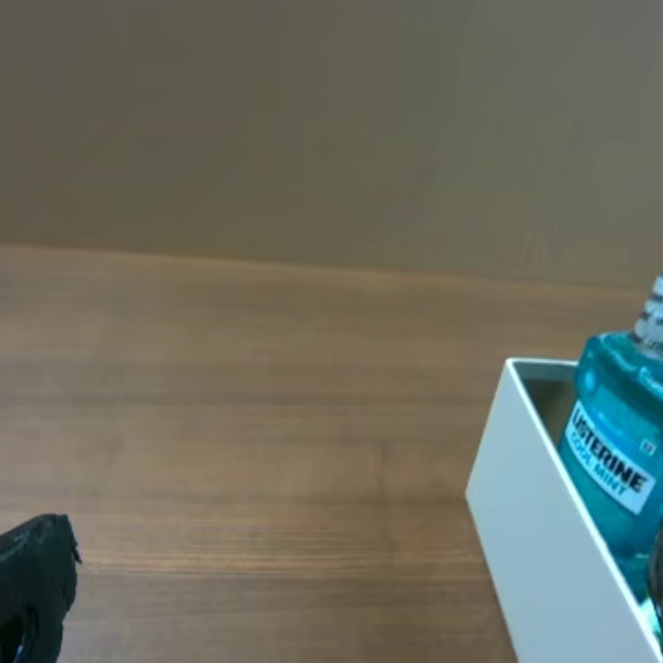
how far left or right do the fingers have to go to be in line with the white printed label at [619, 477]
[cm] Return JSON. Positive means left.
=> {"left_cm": -11.6}
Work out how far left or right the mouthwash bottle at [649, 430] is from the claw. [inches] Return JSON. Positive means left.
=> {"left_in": -4.8}
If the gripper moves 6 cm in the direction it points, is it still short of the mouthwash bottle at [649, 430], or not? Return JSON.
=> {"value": true}
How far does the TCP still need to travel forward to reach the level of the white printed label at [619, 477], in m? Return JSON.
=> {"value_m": 0.144}
